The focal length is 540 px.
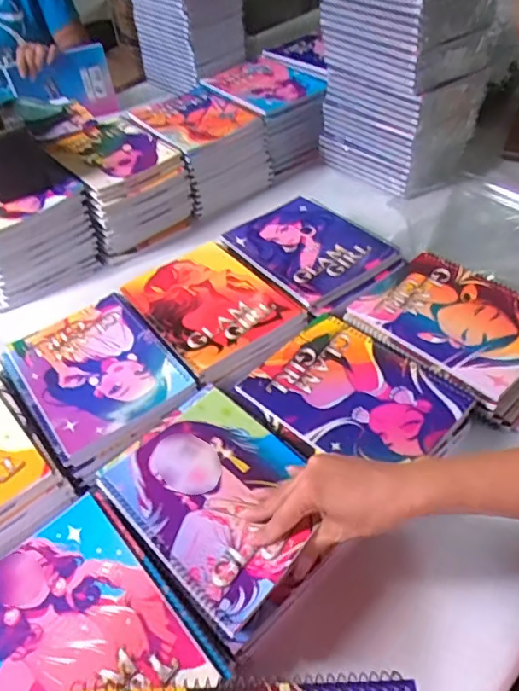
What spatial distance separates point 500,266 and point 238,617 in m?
0.584

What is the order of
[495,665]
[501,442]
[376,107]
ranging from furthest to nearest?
[376,107] > [501,442] > [495,665]

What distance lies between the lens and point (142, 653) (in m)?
0.400

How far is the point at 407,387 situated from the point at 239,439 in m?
0.178

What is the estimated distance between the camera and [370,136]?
2.824 feet

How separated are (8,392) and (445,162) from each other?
71.5 centimetres

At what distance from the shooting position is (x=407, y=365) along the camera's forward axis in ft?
1.873

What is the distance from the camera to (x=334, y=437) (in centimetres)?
52.0

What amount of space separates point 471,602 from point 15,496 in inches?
16.23

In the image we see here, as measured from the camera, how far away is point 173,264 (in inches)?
28.36

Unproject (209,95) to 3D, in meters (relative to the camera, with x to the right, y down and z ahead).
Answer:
(-0.085, -0.428, 0.931)

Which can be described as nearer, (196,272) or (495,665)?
(495,665)

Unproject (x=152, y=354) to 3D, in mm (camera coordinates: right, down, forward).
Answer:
(-120, 10, 609)

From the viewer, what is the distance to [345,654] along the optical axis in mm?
436

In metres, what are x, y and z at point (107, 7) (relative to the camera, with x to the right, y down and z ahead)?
(-0.608, -1.351, 2.174)

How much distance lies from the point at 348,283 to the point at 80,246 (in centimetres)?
39.8

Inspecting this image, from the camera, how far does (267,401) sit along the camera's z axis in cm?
56.0

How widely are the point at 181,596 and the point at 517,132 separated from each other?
1.038 metres

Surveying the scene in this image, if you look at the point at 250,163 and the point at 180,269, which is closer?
the point at 180,269

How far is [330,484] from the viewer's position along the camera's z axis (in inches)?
15.97

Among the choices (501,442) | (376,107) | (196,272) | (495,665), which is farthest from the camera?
(376,107)

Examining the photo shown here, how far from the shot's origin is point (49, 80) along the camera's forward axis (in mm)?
1053

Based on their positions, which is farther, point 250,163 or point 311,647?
point 250,163
